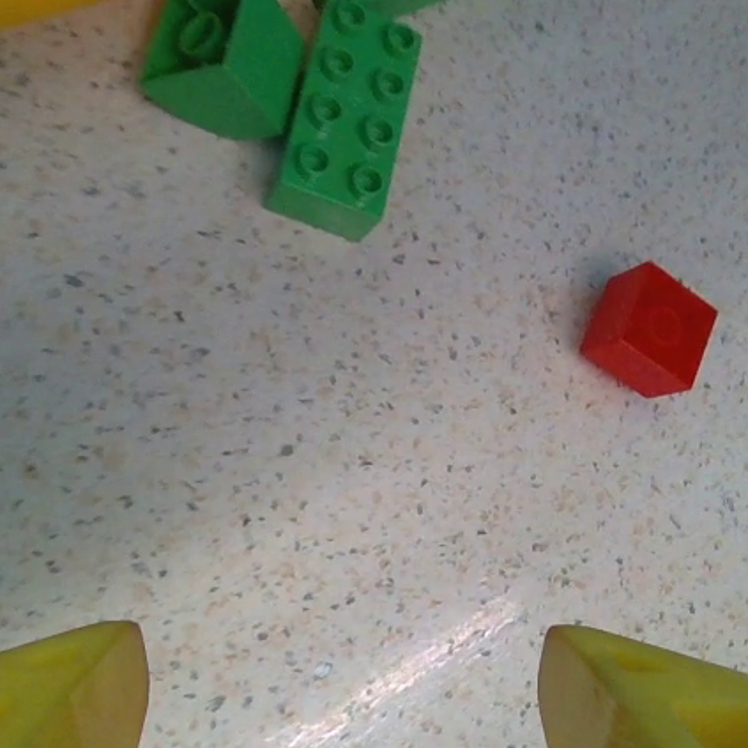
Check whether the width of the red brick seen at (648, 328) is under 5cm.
yep
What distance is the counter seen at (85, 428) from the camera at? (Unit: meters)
0.182
